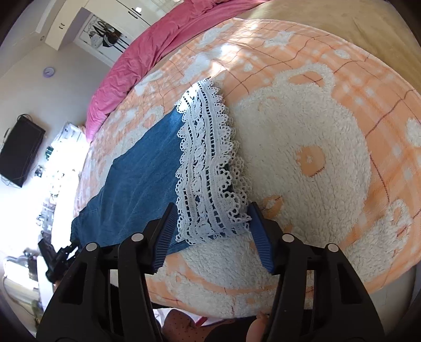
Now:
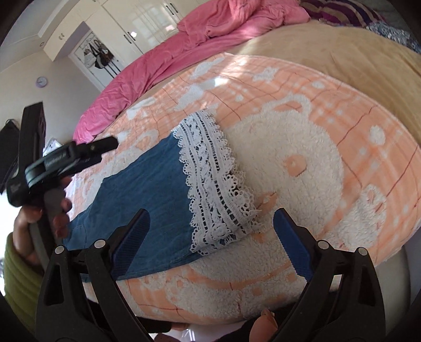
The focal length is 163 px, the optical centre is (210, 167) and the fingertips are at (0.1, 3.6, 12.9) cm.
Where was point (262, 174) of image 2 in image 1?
[270, 169]
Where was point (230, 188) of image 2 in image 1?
[221, 187]
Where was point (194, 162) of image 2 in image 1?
[191, 138]
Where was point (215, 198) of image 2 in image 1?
[203, 191]
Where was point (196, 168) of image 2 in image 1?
[192, 145]
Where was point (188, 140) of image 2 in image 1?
[191, 114]
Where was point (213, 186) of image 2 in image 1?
[204, 176]
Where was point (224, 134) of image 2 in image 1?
[228, 110]
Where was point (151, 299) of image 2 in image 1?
[155, 288]
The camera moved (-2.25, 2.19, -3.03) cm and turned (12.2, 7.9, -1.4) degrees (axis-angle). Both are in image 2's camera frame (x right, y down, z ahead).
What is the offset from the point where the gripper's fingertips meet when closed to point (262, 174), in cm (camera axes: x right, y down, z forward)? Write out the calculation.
In image 1: (270, 169)
Lens distortion: small
Corrected for the turn = (270, 169) rotated by (-12.2, -7.9, 1.4) degrees = (246, 205)
Parallax in y = 205 − 174 = 31 px
Pixels from centre = 205 − 167 = 38 px
Depth = (focal length × move down − pixels from centre × move ahead) ÷ parallax = (163 × 2.19 − 38 × (-3.03)) ÷ 31 = (356.97 − (-115.14)) ÷ 31 = 472.11 ÷ 31 = 15.2 cm
Right of the camera ≈ 5.1 cm
Down from the camera ≈ 0.7 cm
Offset = (right, down, depth) − fingertips = (5.1, 0.7, 15.2) − (0.1, 3.6, 12.9) = (5.0, -2.9, 2.3) cm
Between the fingers? no
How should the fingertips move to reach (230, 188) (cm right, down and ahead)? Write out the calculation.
In image 1: (221, 187)
Lens distortion: small
Corrected for the turn = (221, 187) rotated by (-12.2, -7.9, 1.4) degrees = (197, 224)
Parallax in y = 224 − 188 = 36 px
Pixels from centre = 224 − 167 = 57 px
Depth = (focal length × move down − pixels from centre × move ahead) ÷ parallax = (163 × 2.19 − 57 × (-3.03)) ÷ 36 = (356.97 − (-172.71)) ÷ 36 = 529.68 ÷ 36 = 14.7 cm
Right of the camera = (x − centre x) × depth ÷ focal length = (230 − 210) × 14.7 ÷ 163 = 1.8 cm
Down from the camera = (y − centre y) × depth ÷ focal length = (188 − 167) × 14.7 ÷ 163 = 1.9 cm
Offset = (right, down, depth) − fingertips = (1.8, 1.9, 14.7) − (0.1, 3.6, 12.9) = (1.7, -1.7, 1.8) cm
Between the fingers? no
